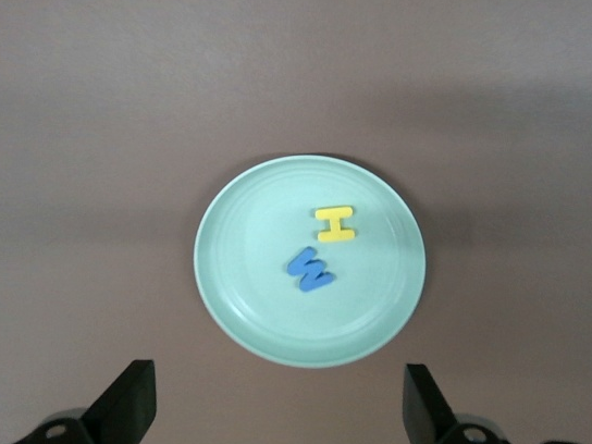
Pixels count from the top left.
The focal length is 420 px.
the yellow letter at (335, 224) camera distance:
37 cm
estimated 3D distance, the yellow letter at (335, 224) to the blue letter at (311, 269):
5 cm
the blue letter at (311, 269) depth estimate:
38 cm
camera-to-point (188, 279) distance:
41 cm
